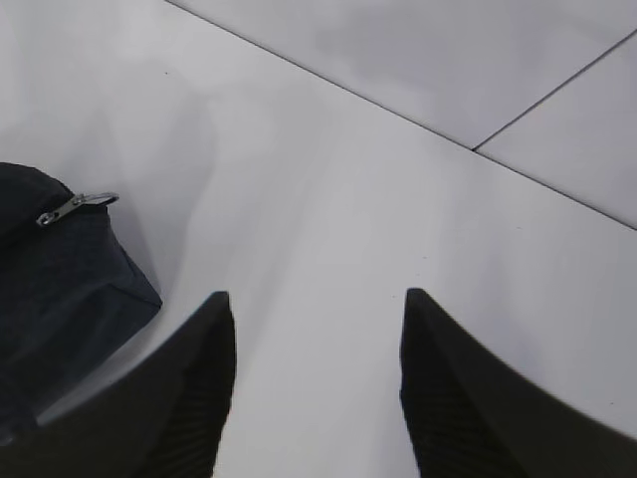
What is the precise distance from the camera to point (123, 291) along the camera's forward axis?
352 millimetres

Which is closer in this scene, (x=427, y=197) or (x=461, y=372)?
(x=461, y=372)

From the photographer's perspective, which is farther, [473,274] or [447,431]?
[473,274]

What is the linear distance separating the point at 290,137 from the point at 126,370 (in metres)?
0.236

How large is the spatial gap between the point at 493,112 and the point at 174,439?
39.8cm

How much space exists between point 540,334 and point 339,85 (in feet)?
0.966

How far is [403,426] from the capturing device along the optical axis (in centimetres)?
40.6

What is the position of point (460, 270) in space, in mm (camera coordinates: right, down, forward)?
(126, 45, 442)

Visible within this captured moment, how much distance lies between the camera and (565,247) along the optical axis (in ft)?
1.521

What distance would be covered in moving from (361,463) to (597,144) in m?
0.319

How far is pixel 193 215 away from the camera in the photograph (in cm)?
41.3

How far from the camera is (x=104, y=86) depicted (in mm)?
425

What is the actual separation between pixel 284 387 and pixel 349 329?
0.072 m

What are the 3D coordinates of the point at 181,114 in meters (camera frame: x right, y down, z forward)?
(-0.122, -0.094, 0.431)

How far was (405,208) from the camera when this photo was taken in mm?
446

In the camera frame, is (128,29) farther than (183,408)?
Yes

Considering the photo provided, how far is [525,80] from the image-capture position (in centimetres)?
36.2

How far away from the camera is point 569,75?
1.115 ft

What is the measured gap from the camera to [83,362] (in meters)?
0.332

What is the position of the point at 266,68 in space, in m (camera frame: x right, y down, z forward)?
(-0.051, -0.142, 0.454)

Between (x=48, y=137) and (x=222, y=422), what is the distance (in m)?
0.384
